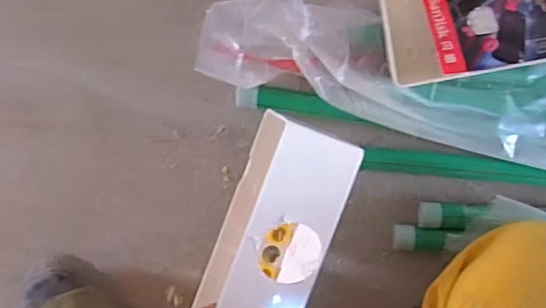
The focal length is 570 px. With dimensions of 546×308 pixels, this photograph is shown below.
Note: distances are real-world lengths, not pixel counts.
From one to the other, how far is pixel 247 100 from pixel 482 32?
239 mm

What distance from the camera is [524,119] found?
0.56 meters

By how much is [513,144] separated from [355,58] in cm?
18.0

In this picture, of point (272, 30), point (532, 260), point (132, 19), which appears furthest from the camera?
point (132, 19)

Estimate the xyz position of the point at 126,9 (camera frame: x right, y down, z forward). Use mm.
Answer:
(-148, -148, 616)

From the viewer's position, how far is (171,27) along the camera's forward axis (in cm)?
61.3

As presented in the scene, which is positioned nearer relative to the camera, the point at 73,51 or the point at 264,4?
the point at 264,4

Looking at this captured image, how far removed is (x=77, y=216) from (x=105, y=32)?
197mm

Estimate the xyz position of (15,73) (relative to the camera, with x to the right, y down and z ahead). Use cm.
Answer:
(-26.3, -8.3, 63.2)

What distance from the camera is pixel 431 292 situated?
0.54m

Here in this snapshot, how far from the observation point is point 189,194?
62.3 centimetres

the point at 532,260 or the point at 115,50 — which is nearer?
the point at 532,260

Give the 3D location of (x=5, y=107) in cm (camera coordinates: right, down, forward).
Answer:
(-27.4, -4.8, 63.3)

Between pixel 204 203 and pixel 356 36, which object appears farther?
pixel 204 203

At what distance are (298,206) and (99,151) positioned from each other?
0.26 metres

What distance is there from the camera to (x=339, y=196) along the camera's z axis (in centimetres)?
49.0

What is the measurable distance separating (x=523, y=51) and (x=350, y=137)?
191mm

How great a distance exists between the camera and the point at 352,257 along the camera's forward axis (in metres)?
0.62

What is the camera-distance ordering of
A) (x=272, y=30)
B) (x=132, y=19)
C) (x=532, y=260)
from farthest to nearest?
(x=132, y=19)
(x=272, y=30)
(x=532, y=260)

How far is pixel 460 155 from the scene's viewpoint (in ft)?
1.93

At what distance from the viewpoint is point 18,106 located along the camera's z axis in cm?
63.3

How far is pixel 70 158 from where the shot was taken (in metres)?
0.64

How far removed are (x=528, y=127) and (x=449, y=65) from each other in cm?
12.6
